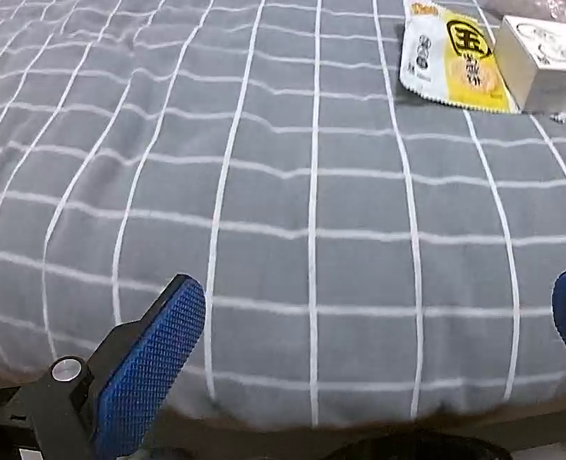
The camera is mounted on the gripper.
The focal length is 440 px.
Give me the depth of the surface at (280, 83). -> 10.7 inches.
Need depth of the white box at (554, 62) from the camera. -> 8.8 inches.
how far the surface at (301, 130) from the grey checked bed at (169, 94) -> 3.6 inches.
